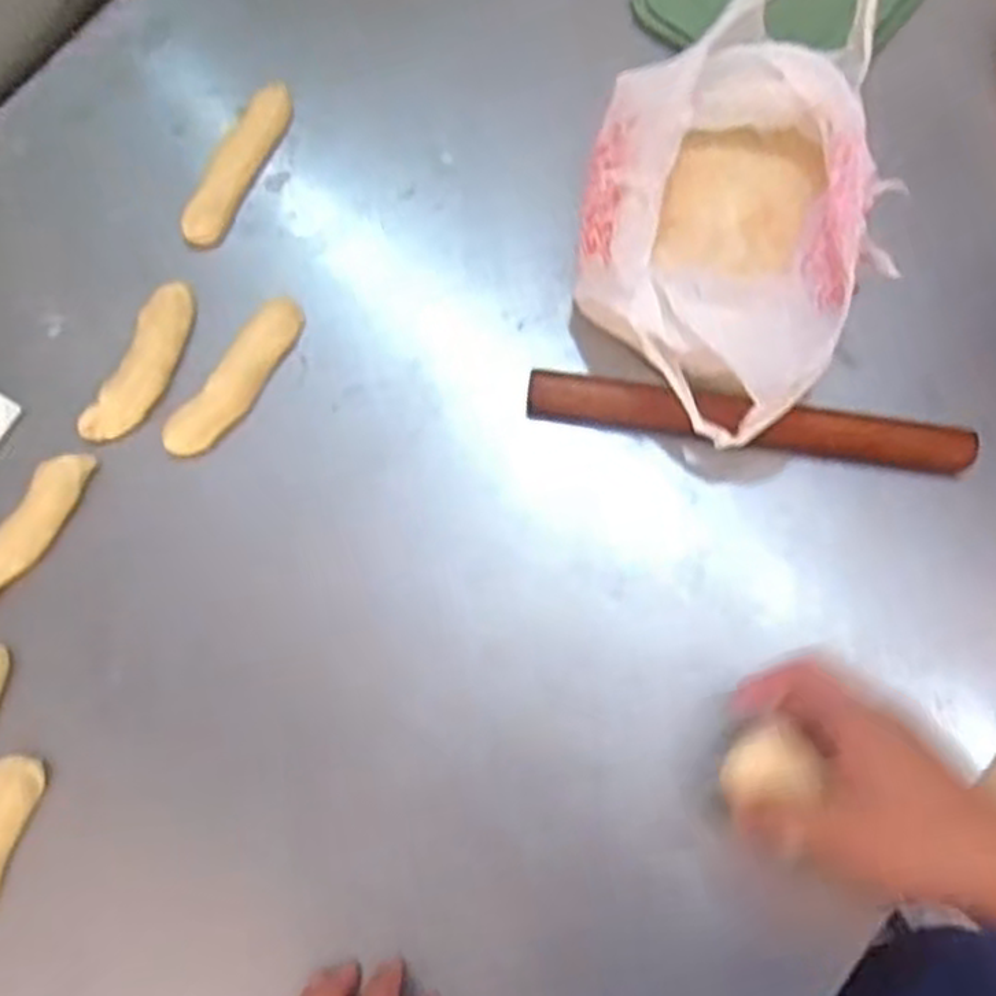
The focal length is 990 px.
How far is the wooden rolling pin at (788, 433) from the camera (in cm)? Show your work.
Edge pixels: (527, 392), (978, 455)
Actual size ≈ 28.6 cm
Size in pixels = √((978 - 527)² + (455 - 392)²) = 455 px
Depth = focal length · actual size / size in pixels = 990 · 28.6 / 455 = 62.2 cm
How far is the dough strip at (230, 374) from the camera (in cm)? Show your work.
Edge pixels: (298, 304), (173, 456)
Actual size ≈ 12.7 cm
Size in pixels = √((298 - 173)² + (456 - 304)²) = 197 px
Depth = focal length · actual size / size in pixels = 990 · 12.7 / 197 = 63.8 cm
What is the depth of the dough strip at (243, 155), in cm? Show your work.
Edge pixels: (284, 85), (189, 245)
Actual size ≈ 12.7 cm
Size in pixels = √((284 - 189)² + (245 - 85)²) = 186 px
Depth = focal length · actual size / size in pixels = 990 · 12.7 / 186 = 67.6 cm
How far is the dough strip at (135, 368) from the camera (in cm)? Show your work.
Edge pixels: (186, 283), (94, 443)
Actual size ≈ 11.9 cm
Size in pixels = √((186 - 94)² + (443 - 283)²) = 185 px
Depth = focal length · actual size / size in pixels = 990 · 11.9 / 185 = 63.7 cm
